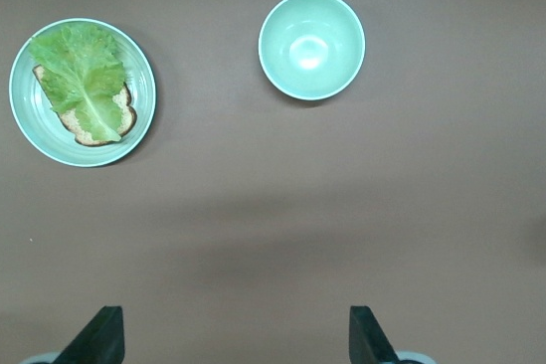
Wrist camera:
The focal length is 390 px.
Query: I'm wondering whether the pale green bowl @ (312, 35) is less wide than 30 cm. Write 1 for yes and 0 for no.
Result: 1
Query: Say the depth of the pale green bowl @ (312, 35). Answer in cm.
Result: around 52.5 cm
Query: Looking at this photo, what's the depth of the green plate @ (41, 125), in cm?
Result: around 53.5 cm
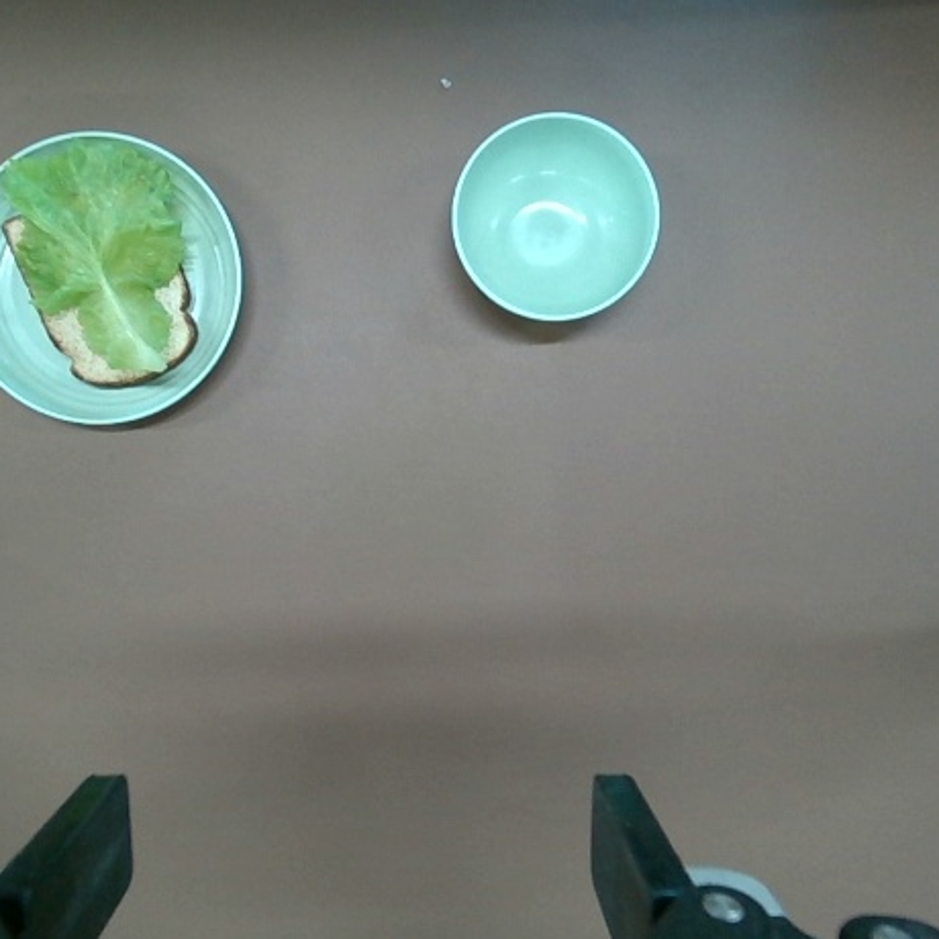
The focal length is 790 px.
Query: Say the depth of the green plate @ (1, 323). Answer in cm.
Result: around 55.1 cm
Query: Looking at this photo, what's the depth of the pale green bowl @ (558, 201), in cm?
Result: around 55.1 cm
